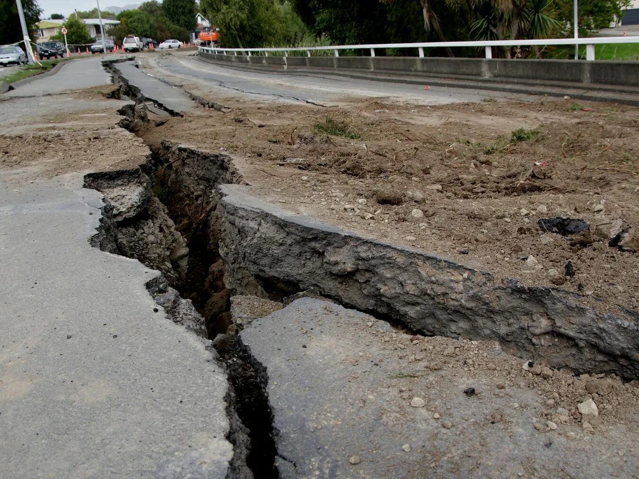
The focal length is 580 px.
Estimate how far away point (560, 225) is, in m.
3.855
